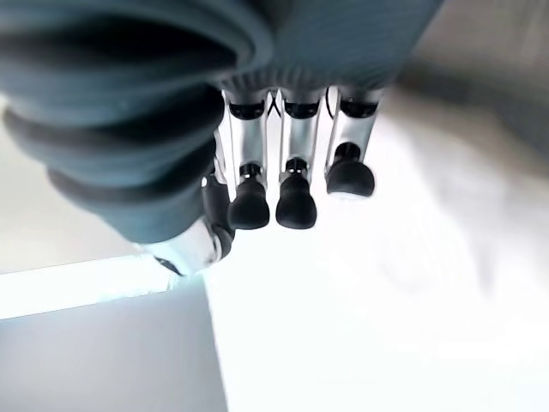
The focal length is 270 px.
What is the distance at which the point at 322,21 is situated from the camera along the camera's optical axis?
6.2cm

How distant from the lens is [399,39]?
0.238ft

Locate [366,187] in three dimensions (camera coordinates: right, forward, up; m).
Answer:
(0.048, 0.124, 0.015)

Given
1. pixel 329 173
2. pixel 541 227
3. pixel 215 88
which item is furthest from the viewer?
pixel 541 227

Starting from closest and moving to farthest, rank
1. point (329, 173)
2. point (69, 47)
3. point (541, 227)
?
point (69, 47) < point (329, 173) < point (541, 227)

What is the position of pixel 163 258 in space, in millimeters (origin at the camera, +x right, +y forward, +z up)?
(-36, 100, -14)

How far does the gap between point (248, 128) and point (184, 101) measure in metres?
0.071

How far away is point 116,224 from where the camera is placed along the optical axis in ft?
0.253

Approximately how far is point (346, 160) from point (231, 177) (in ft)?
0.226

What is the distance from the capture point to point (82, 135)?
0.054 metres

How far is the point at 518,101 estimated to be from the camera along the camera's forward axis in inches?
7.43

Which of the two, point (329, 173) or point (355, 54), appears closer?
point (355, 54)

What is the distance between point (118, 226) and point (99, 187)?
0.052ft

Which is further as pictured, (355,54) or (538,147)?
(538,147)

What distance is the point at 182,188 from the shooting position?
0.073 meters

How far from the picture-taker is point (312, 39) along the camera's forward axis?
2.68 inches

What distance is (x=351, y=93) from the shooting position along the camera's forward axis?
0.106 m

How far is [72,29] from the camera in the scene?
4.2 cm

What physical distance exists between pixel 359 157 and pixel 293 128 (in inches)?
1.39

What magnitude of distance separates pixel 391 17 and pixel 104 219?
3.49 inches

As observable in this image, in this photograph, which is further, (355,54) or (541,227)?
(541,227)

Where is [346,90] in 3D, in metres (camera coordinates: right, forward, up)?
(0.032, 0.102, 0.048)
